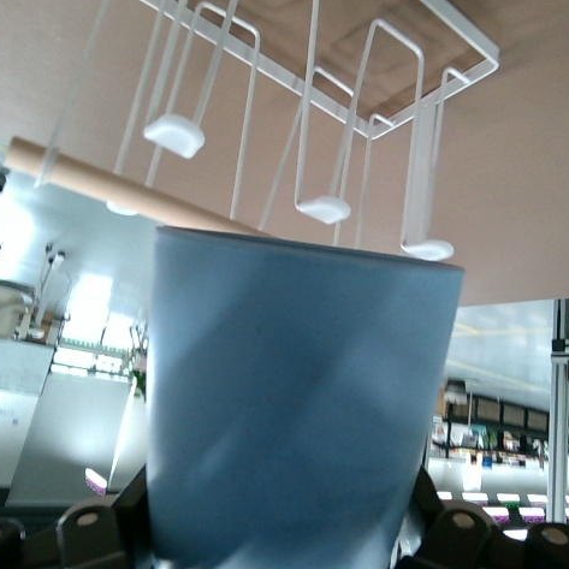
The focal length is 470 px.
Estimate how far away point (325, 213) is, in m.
0.231
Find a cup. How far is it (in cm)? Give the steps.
Position in the image: (294, 399)
Endpoints: (147, 394), (431, 428)
Size in pixels = sqrt((431 - 147)^2 + (428 - 394)^2) = 286 px
Real size ≈ 6.1 cm
Depth = focal length * real size / size in pixels = 470 * 6.1 / 286 = 10.0 cm
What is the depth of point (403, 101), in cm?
38.3
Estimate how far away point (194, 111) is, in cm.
43.6
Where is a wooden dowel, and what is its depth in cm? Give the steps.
Position in the image: (108, 188)
Endpoints: (132, 213), (142, 186)
Size in pixels = sqrt((142 - 132)^2 + (213 - 186)^2) = 29 px
Real size ≈ 1.4 cm
Depth = focal length * real size / size in pixels = 470 * 1.4 / 29 = 22.7 cm
